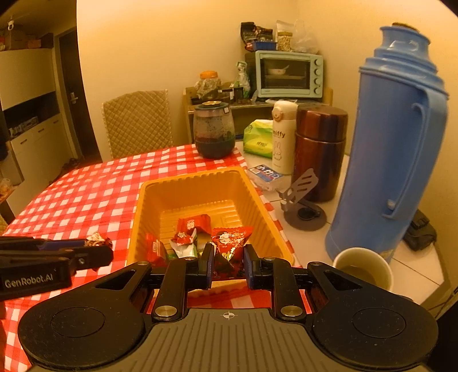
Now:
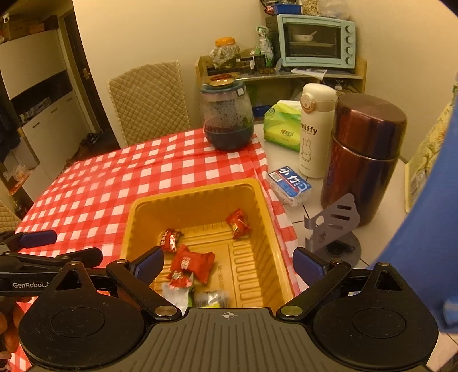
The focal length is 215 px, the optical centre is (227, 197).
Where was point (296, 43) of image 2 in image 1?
[270, 76]
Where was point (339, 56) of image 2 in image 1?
[308, 87]
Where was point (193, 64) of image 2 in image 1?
[180, 93]
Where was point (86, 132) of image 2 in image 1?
[69, 157]
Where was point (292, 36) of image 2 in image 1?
[267, 70]
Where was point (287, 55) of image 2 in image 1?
[262, 87]
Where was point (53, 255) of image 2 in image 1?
[56, 237]
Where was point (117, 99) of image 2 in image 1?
[109, 121]
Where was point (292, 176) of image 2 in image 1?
[267, 170]
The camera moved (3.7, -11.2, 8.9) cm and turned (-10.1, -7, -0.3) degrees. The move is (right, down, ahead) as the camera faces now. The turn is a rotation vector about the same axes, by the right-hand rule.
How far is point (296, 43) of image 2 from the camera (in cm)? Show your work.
In image 1: (270, 76)
Lens distortion: too large to triangulate
Depth: about 83.7 cm
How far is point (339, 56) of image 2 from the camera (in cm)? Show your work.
In image 1: (308, 87)
Lens distortion: too large to triangulate
Depth: about 85.3 cm
